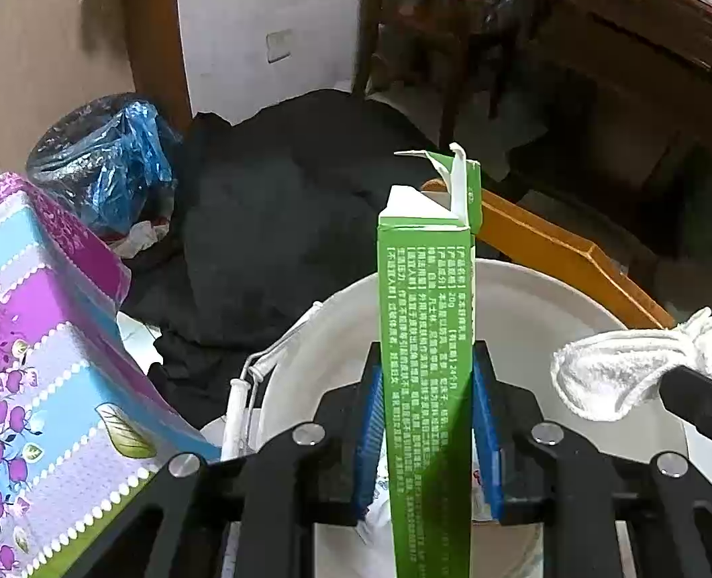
Roughly how far is the tall green carton at (427, 353) from the wad at (641, 359) in the actual scene? Measure in inches. Return JSON.
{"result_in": 3.4}
Roughly how far is the blue-lined trash bag at (105, 158) from the white bucket at (561, 285) in the actual scene? Measure in inches. Return JSON.
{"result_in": 34.3}
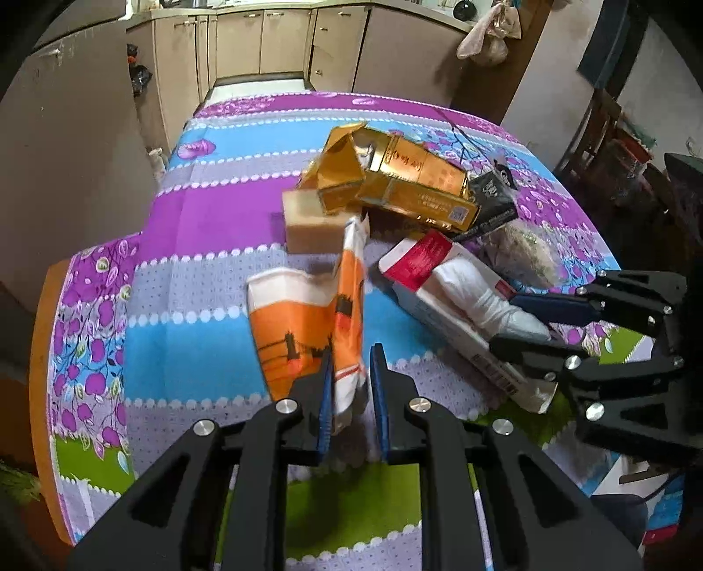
Roughly how far is the surface at (338, 366) from the patterned tablecloth at (211, 272) in the actual scene? Measure in inches. Return JSON.
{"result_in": 4.1}
Roughly how far is the surface at (316, 381) from the surface at (359, 385) in the actual scene? Measure in inches. Return JSON.
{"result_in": 0.7}
